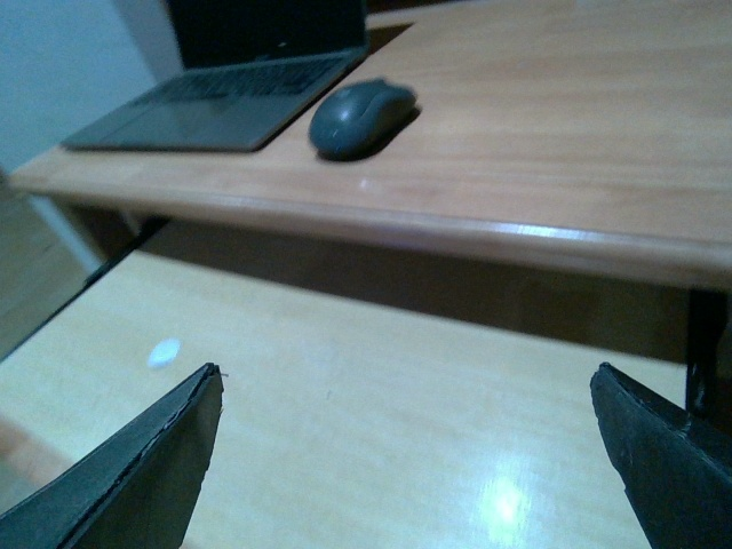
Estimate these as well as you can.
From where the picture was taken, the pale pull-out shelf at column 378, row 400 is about 11 in away.
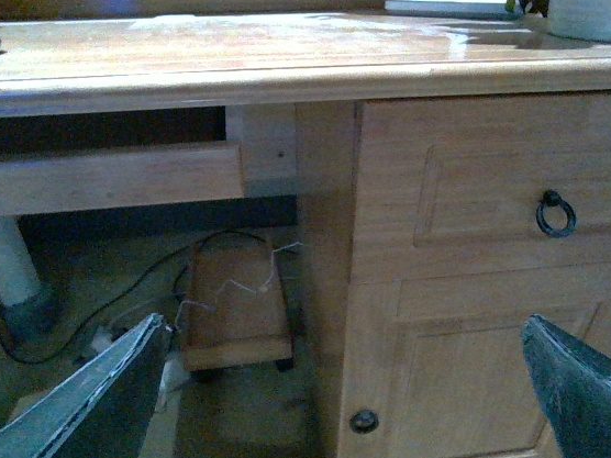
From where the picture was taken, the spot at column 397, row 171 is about 15 in away.
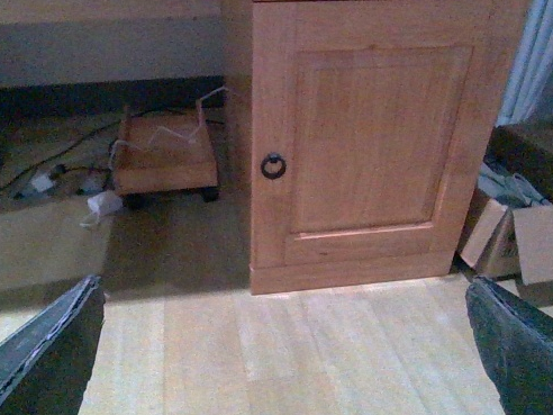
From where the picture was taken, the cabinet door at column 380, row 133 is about 29 in away.
